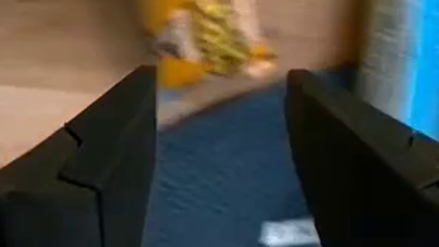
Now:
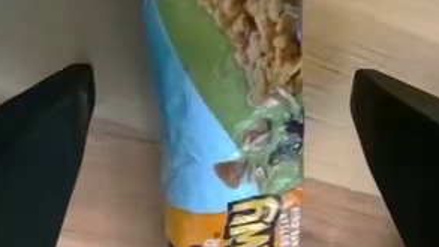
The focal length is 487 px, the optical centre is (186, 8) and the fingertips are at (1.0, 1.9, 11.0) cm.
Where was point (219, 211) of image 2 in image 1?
out of view
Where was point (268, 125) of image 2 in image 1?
out of view
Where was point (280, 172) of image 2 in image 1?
out of view
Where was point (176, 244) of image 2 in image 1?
[149, 27]
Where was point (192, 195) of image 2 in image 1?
out of view
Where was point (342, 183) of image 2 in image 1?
out of view
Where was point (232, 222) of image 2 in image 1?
out of view
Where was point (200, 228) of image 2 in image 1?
[165, 2]
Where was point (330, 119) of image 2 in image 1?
out of view
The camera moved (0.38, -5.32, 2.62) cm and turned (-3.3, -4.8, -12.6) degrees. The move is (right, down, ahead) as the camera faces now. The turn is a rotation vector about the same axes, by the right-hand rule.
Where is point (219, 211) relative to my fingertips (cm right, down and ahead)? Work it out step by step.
Match in image 1: out of view, so can't triangulate
Depth ≈ 9.5 cm
Right of the camera = (x − centre x) × depth ÷ focal length = (219 − 186) × 9.5 ÷ 487 = 0.6 cm
Down from the camera = (y − centre y) × depth ÷ focal length = (211 − 8) × 9.5 ÷ 487 = 4.0 cm
Offset = (right, down, depth) − fingertips = (0.6, 4.0, 9.5) − (1.0, 1.9, 11.0) = (-0.4, 2.1, -1.5) cm
Would the fingertips close on that exact spot? maybe
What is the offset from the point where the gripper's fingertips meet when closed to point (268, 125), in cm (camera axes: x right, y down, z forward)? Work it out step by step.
Match in image 1: out of view, so can't triangulate
Depth ≈ 8.8 cm
Right of the camera = (x − centre x) × depth ÷ focal length = (268 − 186) × 8.8 ÷ 487 = 1.5 cm
Down from the camera = (y − centre y) × depth ÷ focal length = (125 − 8) × 8.8 ÷ 487 = 2.1 cm
Offset = (right, down, depth) − fingertips = (1.5, 2.1, 8.8) − (1.0, 1.9, 11.0) = (0.5, 0.2, -2.2) cm
Would the fingertips close on that exact spot? yes
